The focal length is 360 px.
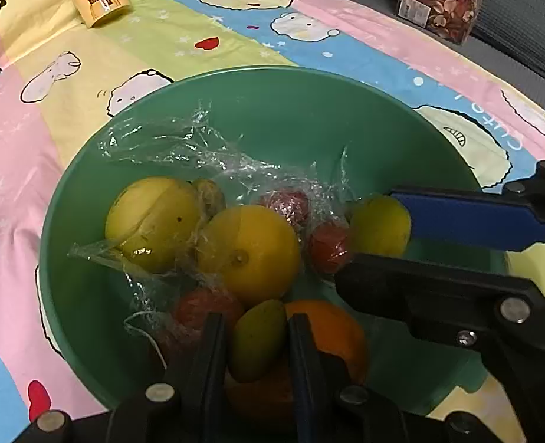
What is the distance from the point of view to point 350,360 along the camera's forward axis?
0.423 ft

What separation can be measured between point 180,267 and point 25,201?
13.8 cm

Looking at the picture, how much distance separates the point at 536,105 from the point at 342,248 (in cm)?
40.2

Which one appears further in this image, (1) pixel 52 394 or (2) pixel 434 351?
(1) pixel 52 394

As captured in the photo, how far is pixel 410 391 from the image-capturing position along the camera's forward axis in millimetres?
117

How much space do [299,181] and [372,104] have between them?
0.063m

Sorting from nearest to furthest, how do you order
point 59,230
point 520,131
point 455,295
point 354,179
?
point 455,295 < point 59,230 < point 354,179 < point 520,131

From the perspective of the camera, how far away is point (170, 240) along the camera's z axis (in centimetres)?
17.2

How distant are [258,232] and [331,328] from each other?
2.18 inches

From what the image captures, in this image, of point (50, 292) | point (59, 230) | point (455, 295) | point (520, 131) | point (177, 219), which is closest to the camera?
point (455, 295)

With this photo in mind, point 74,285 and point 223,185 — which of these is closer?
point 74,285

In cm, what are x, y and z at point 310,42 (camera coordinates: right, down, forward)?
(4.5, -20.8, 38.3)

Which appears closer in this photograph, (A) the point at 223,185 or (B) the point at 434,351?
(B) the point at 434,351

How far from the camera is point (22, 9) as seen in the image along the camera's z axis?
0.345m

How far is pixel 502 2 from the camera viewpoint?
41.0 cm

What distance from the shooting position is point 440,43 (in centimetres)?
43.8

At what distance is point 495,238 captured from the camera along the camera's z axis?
0.335 ft

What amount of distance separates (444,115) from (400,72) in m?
0.076

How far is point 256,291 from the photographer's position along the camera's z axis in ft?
0.517

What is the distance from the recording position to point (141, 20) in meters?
0.400

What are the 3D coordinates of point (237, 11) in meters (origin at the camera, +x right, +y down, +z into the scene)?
(-0.045, -0.284, 0.429)

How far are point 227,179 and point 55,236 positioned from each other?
3.96 inches

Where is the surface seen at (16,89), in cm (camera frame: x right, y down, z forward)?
(-28.8, -15.3, 31.6)
